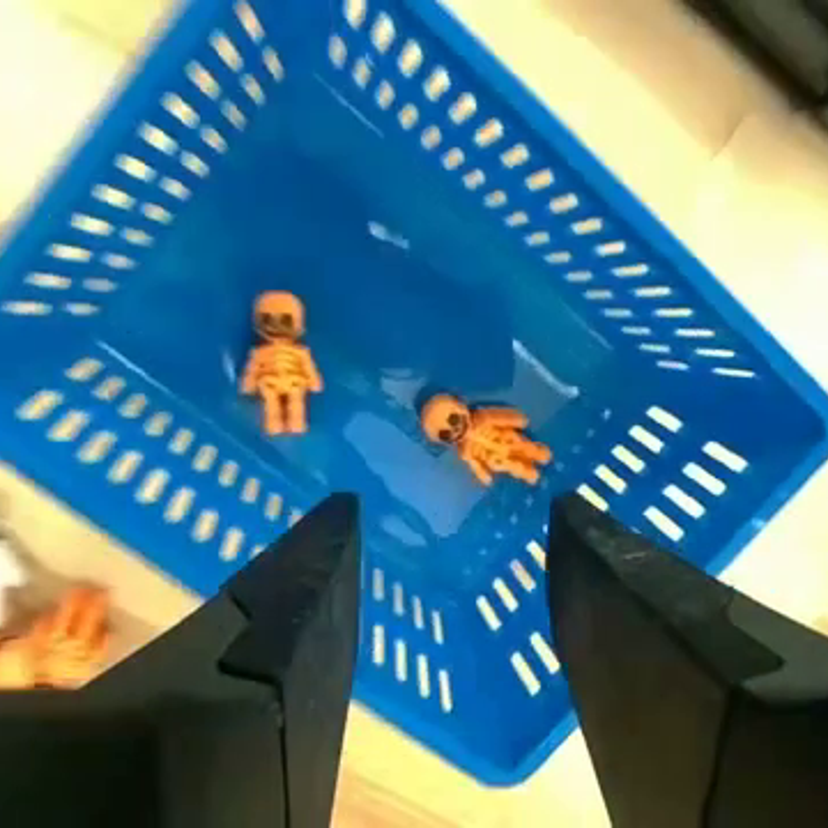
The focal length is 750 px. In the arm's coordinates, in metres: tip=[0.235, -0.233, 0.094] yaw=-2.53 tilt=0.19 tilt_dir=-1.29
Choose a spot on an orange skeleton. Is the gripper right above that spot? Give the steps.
Orange skeleton: pixel (481, 433)
Going straight down, the gripper lands at: (414, 416)
Gap right in the picture ≈ 0.019 m
Gap up in the picture ≈ -0.003 m
Picture right, in the arm's axes = (cos(yaw), sin(yaw)) = (cos(-2.53), sin(-2.53)) = (-0.819, -0.574)
Picture up, in the arm's axes = (-sin(yaw), cos(yaw)) = (0.574, -0.819)
Move = gap right · picture right + gap up · picture up = 0.019 · (-0.819, -0.574) + (-0.003) · (0.574, -0.819) = (-0.017, -0.008) m
Goal = tip + move = (0.235, -0.233) + (-0.017, -0.008) = (0.218, -0.241) m
Length of the move = √((-0.017)² + (-0.008)²) = 0.019 m
Lined up (within 0.02 m)? 0.019 < 0.02, so yes
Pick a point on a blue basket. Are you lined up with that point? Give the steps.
Blue basket: pixel (323, 159)
Going straight down, the gripper lands at: (414, 416)
Gap right in the picture ≈ -0.023 m
Gap up in the picture ≈ 0.066 m
Picture right, in the arm's axes = (cos(yaw), sin(yaw)) = (cos(-2.53), sin(-2.53)) = (-0.819, -0.574)
Picture up, in the arm's axes = (-sin(yaw), cos(yaw)) = (0.574, -0.819)
Move = gap right · picture right + gap up · picture up = -0.023 · (-0.819, -0.574) + 0.066 · (0.574, -0.819) = (0.057, -0.041) m
Goal = tip + move = (0.235, -0.233) + (0.057, -0.041) = (0.292, -0.274) m
Length of the move = √(0.057² + (-0.041)²) = 0.070 m
Lined up (within 0.02 m)? 0.070 ≥ 0.02, so no
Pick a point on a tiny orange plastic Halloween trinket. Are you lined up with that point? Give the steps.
Tiny orange plastic Halloween trinket: pixel (281, 378)
Going straight down, the gripper lands at: (414, 416)
Gap right in the picture ≈ -0.034 m
Gap up in the picture ≈ 0.013 m
Picture right, in the arm's axes = (cos(yaw), sin(yaw)) = (cos(-2.53), sin(-2.53)) = (-0.819, -0.574)
Picture up, in the arm's axes = (-sin(yaw), cos(yaw)) = (0.574, -0.819)
Move = gap right · picture right + gap up · picture up = -0.034 · (-0.819, -0.574) + 0.013 · (0.574, -0.819) = (0.035, 0.009) m
Goal = tip + move = (0.235, -0.233) + (0.035, 0.009) = (0.270, -0.224) m
Length of the move = √(0.035² + 0.009²) = 0.036 m
Lined up (within 0.02 m)? 0.036 ≥ 0.02, so no
